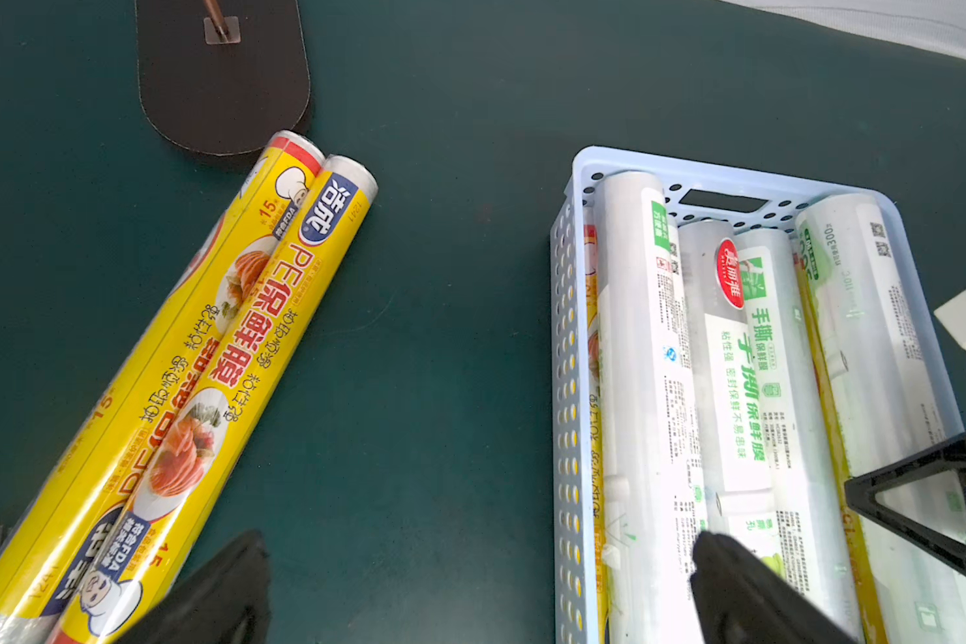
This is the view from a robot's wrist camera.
Aligning the TCP with the slim white cylindrical plastic-wrap roll near <652, 468> requires a shift to the right.
For the fingertips to be even with the white green-printed roll near <813, 552>, the arm must advance 0.12 m.
The lateral offset of the white green-printed roll near <813, 552> from the gripper fingertips is 0.20 m right.
The fingertips would draw level with the slim white cylindrical plastic-wrap roll near <652, 468> after a forward move of 0.11 m.
